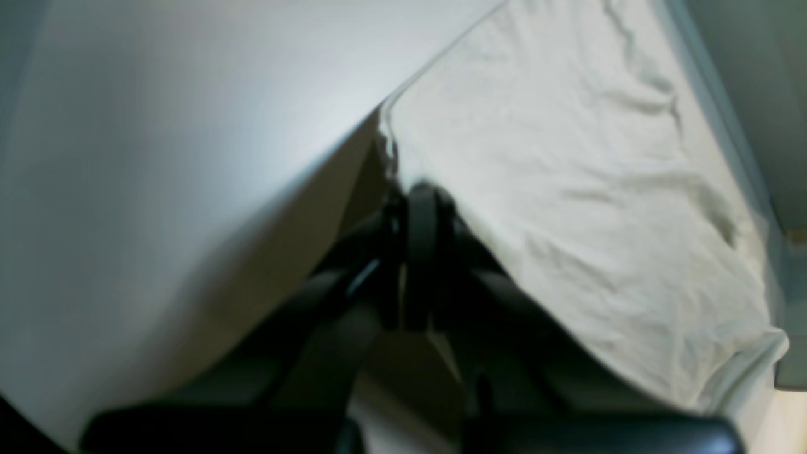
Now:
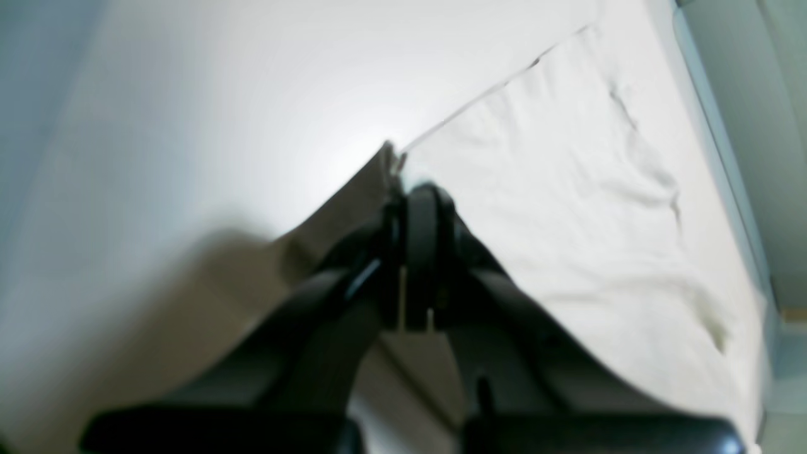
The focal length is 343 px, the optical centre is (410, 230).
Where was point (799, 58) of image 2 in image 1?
out of view
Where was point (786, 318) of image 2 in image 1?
[793, 238]
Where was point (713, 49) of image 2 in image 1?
out of view
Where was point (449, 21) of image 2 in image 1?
out of view
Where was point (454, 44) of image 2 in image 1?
out of view
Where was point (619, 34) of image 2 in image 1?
out of view
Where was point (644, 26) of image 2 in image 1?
out of view
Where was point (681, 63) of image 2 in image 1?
out of view
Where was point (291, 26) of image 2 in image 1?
out of view
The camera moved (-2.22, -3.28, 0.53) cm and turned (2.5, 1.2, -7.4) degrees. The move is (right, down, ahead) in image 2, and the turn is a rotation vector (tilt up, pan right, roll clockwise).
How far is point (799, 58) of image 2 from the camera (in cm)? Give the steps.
Match in image 1: out of view, so can't triangulate
Depth ≈ 46.0 cm
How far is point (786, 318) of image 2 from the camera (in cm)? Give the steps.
Match in image 1: (793, 238)
Lens distortion: too large to triangulate
Depth ≈ 67.3 cm
